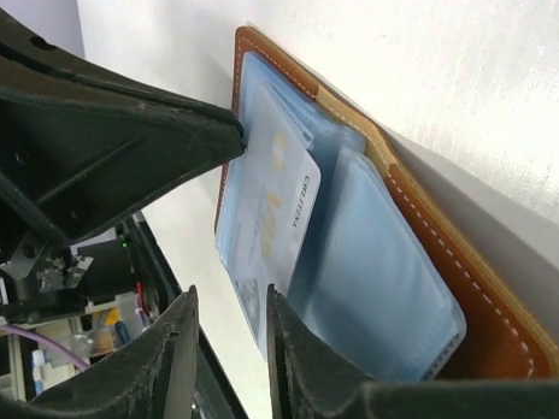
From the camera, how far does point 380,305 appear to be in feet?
0.383

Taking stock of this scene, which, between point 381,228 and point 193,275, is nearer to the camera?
point 381,228

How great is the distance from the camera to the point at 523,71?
3.47 inches

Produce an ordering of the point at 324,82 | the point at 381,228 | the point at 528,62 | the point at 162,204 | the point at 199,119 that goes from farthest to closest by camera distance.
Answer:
1. the point at 162,204
2. the point at 199,119
3. the point at 324,82
4. the point at 381,228
5. the point at 528,62

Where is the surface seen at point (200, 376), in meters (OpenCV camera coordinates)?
(-0.066, 0.140, 0.385)

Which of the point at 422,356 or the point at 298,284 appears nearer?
the point at 422,356

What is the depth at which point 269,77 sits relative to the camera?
0.524ft

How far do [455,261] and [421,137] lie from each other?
0.030 meters

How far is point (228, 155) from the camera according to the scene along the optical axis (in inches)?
6.95

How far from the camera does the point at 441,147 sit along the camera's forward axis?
0.356 ft

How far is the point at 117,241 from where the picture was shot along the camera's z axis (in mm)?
516

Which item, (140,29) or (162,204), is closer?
(140,29)

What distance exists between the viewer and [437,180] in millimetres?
111

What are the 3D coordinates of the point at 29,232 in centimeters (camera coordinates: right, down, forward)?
(-9.9, 0.9, 18.1)

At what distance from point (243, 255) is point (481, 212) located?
10.5 centimetres

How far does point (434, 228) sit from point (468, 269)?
1.2 cm

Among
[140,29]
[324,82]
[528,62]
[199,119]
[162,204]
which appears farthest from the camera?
[162,204]

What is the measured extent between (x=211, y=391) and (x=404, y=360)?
28.9 centimetres

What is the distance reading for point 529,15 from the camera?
0.085 metres

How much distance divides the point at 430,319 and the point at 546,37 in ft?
0.185

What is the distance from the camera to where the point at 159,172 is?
0.178 m

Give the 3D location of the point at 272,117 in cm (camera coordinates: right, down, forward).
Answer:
(-0.2, -2.9, 15.2)

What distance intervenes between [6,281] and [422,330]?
1.469 ft
